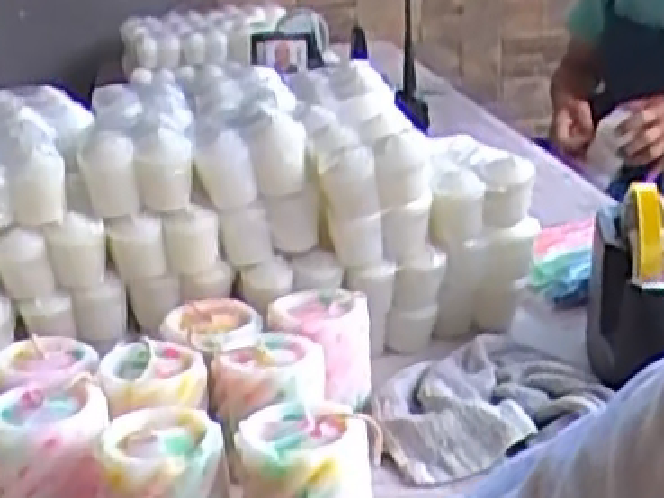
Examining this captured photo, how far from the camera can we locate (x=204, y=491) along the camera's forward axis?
53.6 cm

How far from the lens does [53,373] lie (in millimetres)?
622

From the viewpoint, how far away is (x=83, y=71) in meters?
2.358

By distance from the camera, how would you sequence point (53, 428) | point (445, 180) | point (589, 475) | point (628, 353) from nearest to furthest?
point (589, 475) < point (53, 428) < point (628, 353) < point (445, 180)

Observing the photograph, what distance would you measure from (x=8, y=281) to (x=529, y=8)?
1.917 m

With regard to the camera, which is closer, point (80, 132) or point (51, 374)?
point (51, 374)

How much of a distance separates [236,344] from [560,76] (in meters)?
1.181

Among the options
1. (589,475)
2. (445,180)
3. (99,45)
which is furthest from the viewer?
(99,45)

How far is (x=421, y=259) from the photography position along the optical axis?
787 mm

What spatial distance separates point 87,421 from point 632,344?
0.333m

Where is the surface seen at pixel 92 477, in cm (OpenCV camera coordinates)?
(-13.0, 12.4, 56.2)

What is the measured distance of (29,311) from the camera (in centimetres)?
69.9

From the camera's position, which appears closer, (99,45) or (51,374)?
(51,374)

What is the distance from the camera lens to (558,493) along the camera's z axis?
289 mm

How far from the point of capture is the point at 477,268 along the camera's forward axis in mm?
806

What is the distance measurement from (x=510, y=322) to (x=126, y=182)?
346 mm

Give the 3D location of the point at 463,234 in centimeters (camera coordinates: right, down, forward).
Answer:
(9.6, -1.0, 78.4)

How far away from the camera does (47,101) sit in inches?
33.07

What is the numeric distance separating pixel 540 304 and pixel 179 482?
44.0cm

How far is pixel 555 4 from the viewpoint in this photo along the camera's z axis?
2.462 metres

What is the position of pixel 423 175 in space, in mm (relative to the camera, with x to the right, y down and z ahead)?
(63, -51, 742)

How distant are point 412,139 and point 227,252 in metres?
0.150

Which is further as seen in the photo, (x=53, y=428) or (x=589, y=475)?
(x=53, y=428)
